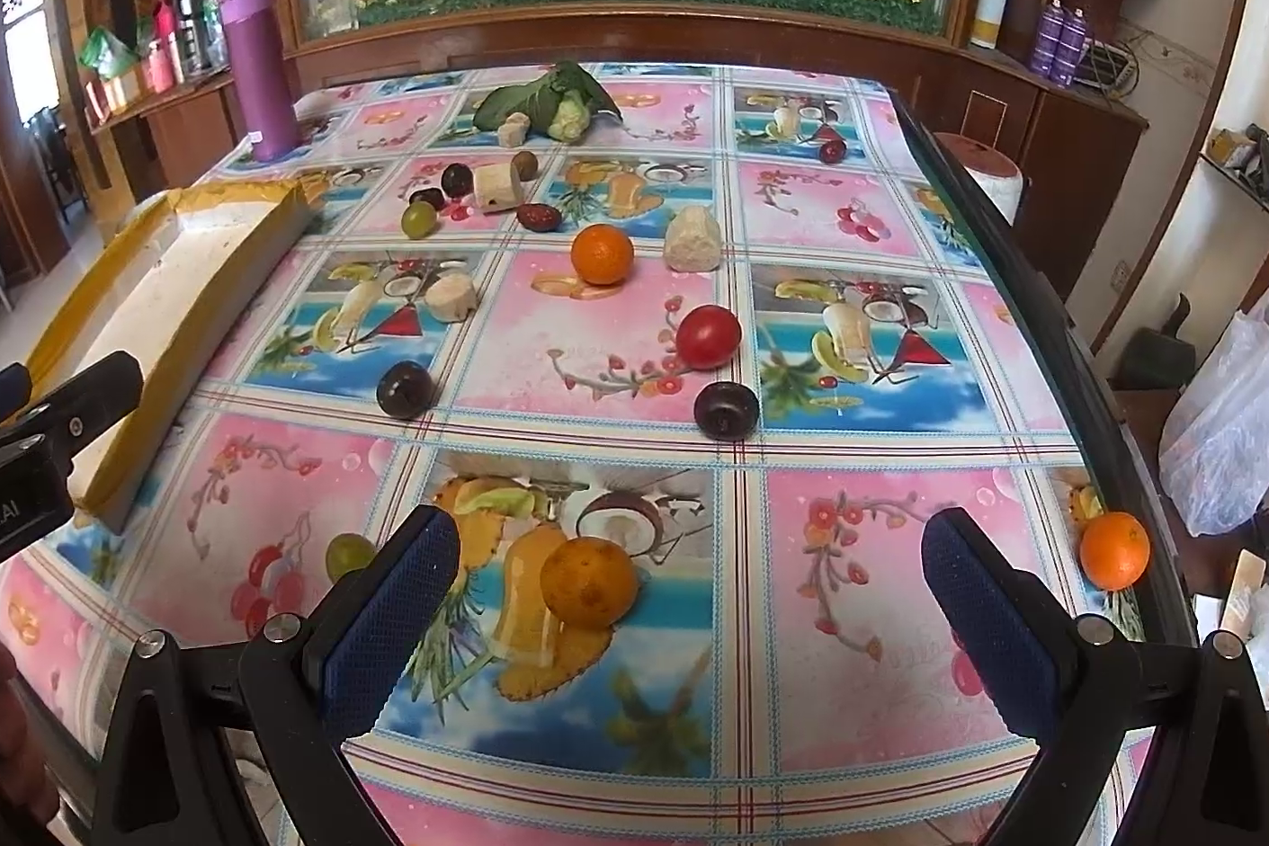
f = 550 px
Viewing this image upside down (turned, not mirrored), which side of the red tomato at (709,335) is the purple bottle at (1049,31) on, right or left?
Left
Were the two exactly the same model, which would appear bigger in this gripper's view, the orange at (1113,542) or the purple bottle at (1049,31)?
The orange
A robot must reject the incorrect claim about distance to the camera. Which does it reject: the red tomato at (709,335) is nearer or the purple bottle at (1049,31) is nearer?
The purple bottle is nearer
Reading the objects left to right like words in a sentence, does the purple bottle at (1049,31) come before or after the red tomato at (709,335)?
After
